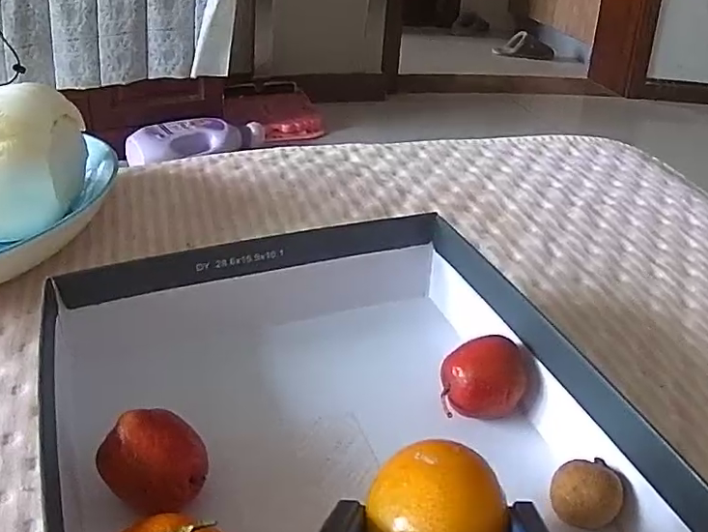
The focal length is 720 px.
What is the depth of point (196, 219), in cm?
38.7
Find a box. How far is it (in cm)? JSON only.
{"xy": [247, 272], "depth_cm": 29.1}
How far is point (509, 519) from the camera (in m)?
0.14
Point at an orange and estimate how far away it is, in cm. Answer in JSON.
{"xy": [438, 518], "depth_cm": 13.6}
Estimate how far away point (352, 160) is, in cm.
48.1
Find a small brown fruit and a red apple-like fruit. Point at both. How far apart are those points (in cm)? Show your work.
Small brown fruit: at (587, 494), depth: about 22.2 cm
Red apple-like fruit: at (486, 375), depth: about 25.6 cm
Difference in the image plane: about 4.7 cm
Depth difference = 25.6 - 22.2 = 3.4 cm
Distance = sqrt(difference in the image plane^2 + depth difference^2) = sqrt(4.7^2 + 3.4^2) = 5.8 cm
